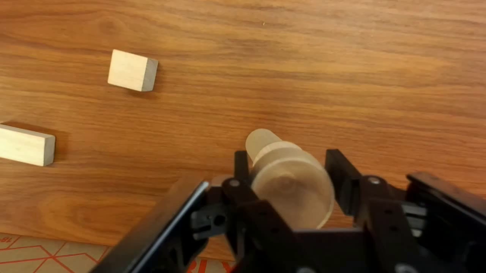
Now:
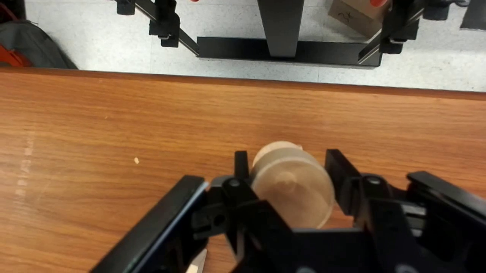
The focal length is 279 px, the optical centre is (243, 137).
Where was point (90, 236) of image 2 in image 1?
[44, 58]
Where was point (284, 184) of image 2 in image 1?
moved
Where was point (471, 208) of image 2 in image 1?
on the gripper
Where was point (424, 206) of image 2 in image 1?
on the gripper
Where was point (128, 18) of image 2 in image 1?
out of view
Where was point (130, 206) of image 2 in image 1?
[83, 23]
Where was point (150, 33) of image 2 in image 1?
out of view
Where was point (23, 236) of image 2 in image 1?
out of view
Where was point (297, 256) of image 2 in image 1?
on the gripper
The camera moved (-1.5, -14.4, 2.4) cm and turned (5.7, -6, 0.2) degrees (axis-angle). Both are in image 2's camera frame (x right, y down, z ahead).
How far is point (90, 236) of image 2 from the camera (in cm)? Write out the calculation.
In image 1: (44, 58)
Lens distortion: small
Corrected for the turn = (44, 58) rotated by (-5.7, 6, -0.2) degrees = (89, 92)
Disparity in y = 92 - 236 = -144 px
Pixels from centre = 92 - 137 = -45 px
Depth = (focal length × move down - pixels from centre × move ahead) / disparity = (279 × (-14.4) - (-45) × 2.4) / (-144) = (-4017.6 - (-108)) / (-144) = -3909.6 / (-144) = 27.1 cm
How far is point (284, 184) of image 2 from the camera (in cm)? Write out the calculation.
In image 1: it moved, so can't triangulate
Depth by eye ≈ 14.2 cm
